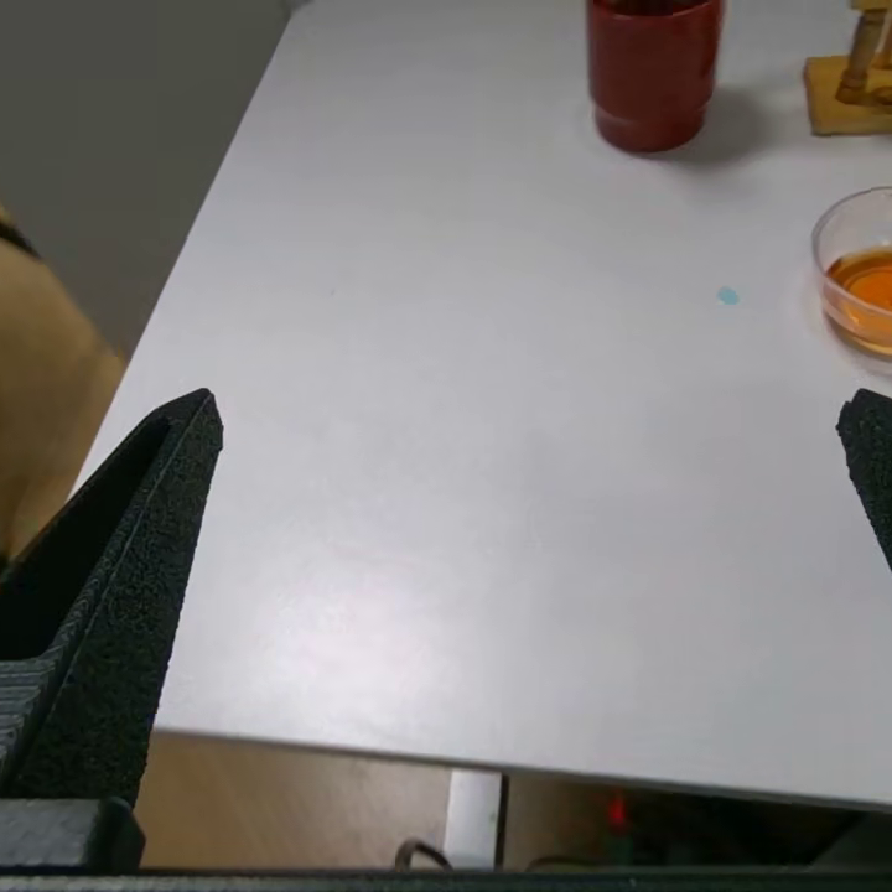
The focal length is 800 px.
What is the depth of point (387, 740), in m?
0.32
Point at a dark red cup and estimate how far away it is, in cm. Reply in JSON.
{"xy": [653, 109], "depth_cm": 46.8}
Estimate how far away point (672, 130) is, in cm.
48.3
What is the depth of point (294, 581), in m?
0.36
